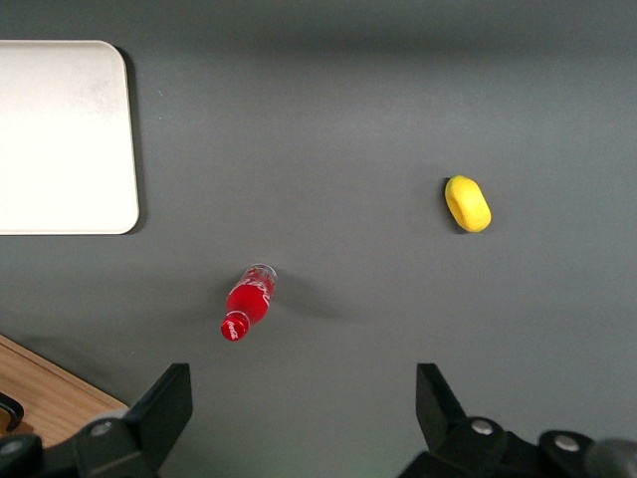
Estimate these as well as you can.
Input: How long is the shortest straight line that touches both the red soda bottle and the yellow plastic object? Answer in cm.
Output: 27.1 centimeters
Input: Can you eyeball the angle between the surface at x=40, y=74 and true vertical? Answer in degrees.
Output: 89°
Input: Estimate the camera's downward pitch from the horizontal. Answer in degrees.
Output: 79°
